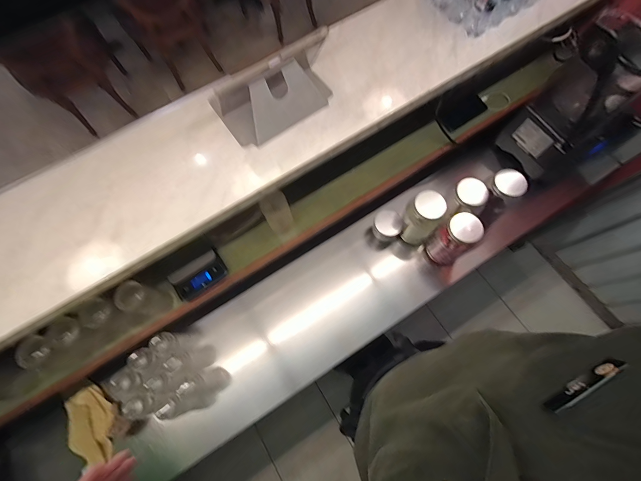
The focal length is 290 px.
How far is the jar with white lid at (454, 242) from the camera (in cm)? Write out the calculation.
Endpoints: (478, 217), (432, 262)
Physical size ≈ 19.6 cm
Size in the image = √((478 - 432)² + (262 - 217)²) = 64 px
Distance from the camera = focal length · physical size / size in the image = 290 · 19.6 / 64 = 88.8 cm
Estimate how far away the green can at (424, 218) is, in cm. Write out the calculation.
Endpoints: (440, 193), (402, 241)
Physical size ≈ 19.3 cm
Size in the image = √((440 - 402)² + (241 - 193)²) = 61 px
Distance from the camera = focal length · physical size / size in the image = 290 · 19.3 / 61 = 91.8 cm
